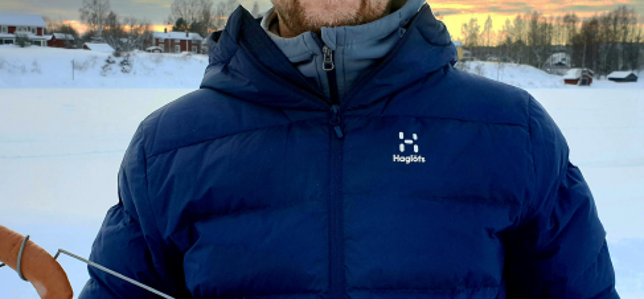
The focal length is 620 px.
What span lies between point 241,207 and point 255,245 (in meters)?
0.11

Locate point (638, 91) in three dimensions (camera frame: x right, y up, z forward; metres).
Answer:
(17.42, 3.15, 33.44)

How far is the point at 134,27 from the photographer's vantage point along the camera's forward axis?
72.3 meters

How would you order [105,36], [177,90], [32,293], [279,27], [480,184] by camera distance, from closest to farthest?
[480,184], [279,27], [32,293], [177,90], [105,36]

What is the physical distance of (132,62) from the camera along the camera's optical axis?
1803 inches

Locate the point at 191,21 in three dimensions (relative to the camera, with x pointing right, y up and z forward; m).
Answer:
(-16.20, 15.85, 77.55)

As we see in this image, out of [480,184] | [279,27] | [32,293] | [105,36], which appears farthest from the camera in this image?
[105,36]

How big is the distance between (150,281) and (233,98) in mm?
541

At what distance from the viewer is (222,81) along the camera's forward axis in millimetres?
1733

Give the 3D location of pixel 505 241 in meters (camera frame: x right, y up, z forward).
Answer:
(0.49, -0.24, 1.66)

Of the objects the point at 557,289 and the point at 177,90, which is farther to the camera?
the point at 177,90

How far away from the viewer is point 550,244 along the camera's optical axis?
1619 mm

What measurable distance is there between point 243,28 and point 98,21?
75111 millimetres

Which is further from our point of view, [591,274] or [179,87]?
[179,87]

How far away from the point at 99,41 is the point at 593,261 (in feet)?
240

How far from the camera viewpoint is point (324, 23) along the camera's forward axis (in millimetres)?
1683

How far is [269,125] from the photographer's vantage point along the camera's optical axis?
162 cm

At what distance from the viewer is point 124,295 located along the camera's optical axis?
175 cm

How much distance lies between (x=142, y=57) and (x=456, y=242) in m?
48.4

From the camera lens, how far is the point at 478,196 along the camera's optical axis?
154 cm

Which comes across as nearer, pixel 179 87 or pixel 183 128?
pixel 183 128

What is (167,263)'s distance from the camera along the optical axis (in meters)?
1.74

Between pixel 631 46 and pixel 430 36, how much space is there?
8607cm
